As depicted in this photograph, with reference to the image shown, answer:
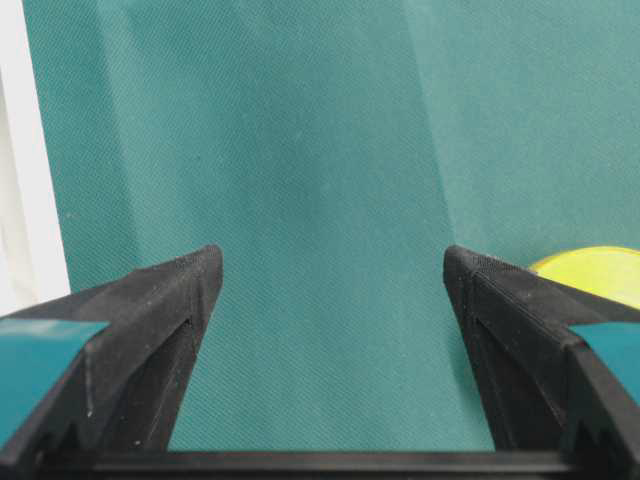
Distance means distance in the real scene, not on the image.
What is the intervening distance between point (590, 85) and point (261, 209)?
133 mm

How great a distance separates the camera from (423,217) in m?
0.240

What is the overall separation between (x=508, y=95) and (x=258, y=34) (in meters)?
0.099

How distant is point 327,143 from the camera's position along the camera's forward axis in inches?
9.63

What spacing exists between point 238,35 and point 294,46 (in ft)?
0.075

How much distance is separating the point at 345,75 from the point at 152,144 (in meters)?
0.080

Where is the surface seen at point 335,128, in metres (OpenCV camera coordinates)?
(0.010, -0.041, 0.245)

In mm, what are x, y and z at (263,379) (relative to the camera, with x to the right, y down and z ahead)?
(-17, 54, 238)

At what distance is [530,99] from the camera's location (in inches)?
9.49

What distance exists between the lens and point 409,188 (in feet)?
0.791

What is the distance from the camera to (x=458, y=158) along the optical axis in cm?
24.1

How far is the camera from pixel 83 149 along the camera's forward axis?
0.250 m

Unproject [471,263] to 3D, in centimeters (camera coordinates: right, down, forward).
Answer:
(3.6, 0.6, 14.3)

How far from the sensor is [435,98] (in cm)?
24.3

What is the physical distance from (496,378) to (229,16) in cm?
18.1

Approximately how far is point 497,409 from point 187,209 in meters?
0.151

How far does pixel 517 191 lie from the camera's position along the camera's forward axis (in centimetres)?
23.8

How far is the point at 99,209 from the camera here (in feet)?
0.813
